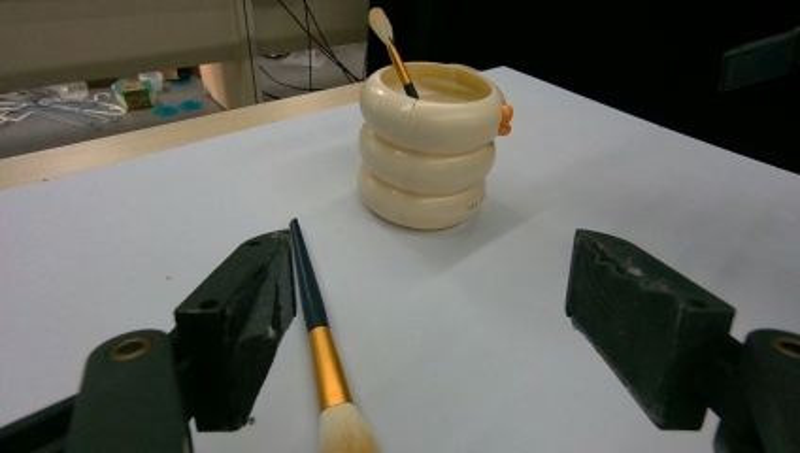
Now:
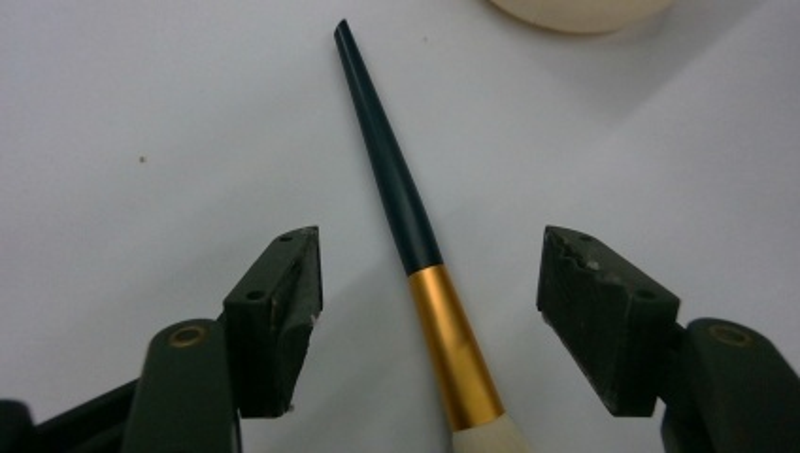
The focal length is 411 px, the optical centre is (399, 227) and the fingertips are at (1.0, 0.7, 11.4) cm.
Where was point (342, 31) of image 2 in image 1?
[294, 222]
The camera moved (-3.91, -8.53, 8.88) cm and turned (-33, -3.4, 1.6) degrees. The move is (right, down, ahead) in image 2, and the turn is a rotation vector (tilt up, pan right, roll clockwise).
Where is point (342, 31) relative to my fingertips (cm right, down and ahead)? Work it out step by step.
Same point in image 1: (294, 222)
Lens distortion: small
Corrected for the turn = (294, 222) rotated by (33, 3.4, -1.6) degrees = (298, -41)
Disparity in y = -41 − 31 = -72 px
Pixels from centre = -41 − 227 = -268 px
Depth = (focal length × move down − pixels from centre × move ahead) / disparity = (411 × (-8.53) − (-268) × 8.88) / (-72) = (-3505.83 − (-2379.84)) / (-72) = -1125.99 / (-72) = 15.6 cm
Right of the camera = (x − centre x) × depth / focal length = (342 − 399) × 15.6 / 411 = -2.2 cm
Down from the camera = (y − centre y) × depth / focal length = (31 − 227) × 15.6 / 411 = -7.4 cm
Offset = (right, down, depth) − fingertips = (-2.2, -7.4, 15.6) − (1.0, 0.7, 11.4) = (-3.2, -8.1, 4.2) cm
Would closing now pinch that exact spot? no
